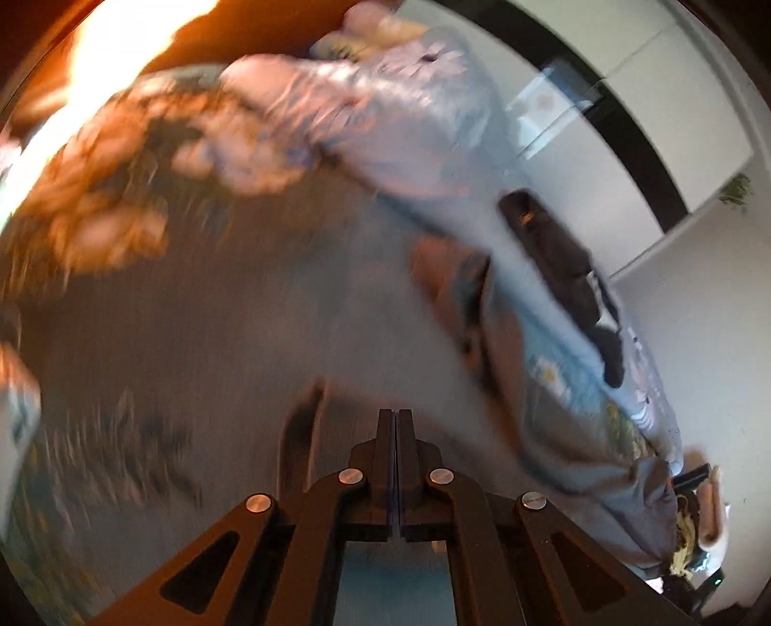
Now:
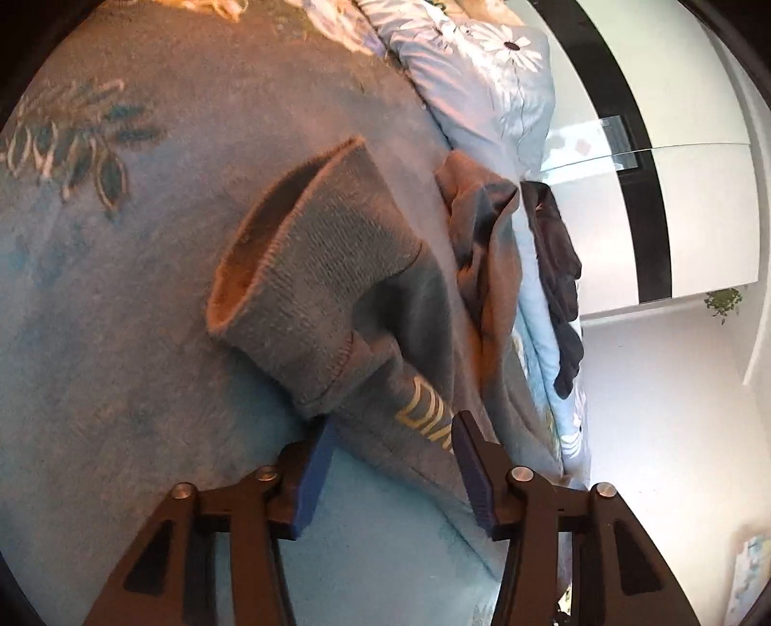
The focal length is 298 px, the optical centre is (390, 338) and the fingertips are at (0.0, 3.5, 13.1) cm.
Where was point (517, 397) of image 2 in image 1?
[557, 434]
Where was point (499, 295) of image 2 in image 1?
[504, 374]
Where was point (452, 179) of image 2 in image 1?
[428, 273]
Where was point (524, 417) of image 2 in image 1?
[567, 449]
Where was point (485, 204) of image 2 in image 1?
[465, 286]
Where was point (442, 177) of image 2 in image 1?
[419, 274]
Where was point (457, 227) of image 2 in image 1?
[448, 321]
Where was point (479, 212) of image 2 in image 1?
[463, 296]
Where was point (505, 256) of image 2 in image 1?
[500, 329]
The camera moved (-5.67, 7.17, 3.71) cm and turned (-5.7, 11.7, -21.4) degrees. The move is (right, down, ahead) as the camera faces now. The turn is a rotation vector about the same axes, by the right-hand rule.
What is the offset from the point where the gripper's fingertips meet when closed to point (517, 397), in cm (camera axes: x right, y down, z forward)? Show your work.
In image 1: (557, 434)
Lens distortion: too large to triangulate
Depth ≈ 31.0 cm
Right of the camera ≈ 14.3 cm
Down from the camera ≈ 6.7 cm
From the fingertips = (right, down, depth) − fingertips = (14.3, 6.7, 31.0) − (0.0, 3.5, 13.1) = (14.3, 3.2, 17.9) cm
Would the fingertips close on that exact spot? no
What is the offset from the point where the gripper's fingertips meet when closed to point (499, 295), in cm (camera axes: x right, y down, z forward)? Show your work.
In image 1: (504, 374)
Lens distortion: too large to triangulate
Depth ≈ 24.8 cm
Right of the camera ≈ 9.6 cm
Down from the camera ≈ -3.8 cm
From the fingertips = (right, down, depth) − fingertips = (9.6, -3.8, 24.8) − (0.0, 3.5, 13.1) = (9.6, -7.3, 11.7) cm
Would the fingertips close on that exact spot? no
